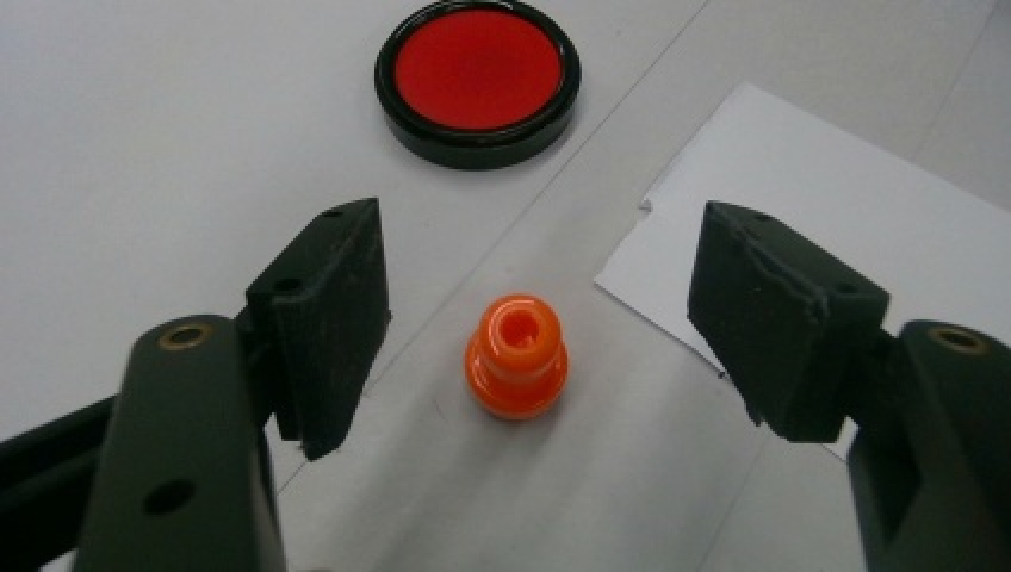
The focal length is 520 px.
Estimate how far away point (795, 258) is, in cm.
8.3
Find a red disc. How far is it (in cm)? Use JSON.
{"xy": [478, 63], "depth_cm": 17.2}
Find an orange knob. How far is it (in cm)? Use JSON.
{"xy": [518, 356], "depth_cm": 10.7}
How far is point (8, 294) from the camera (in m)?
0.148
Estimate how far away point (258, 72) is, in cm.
18.5
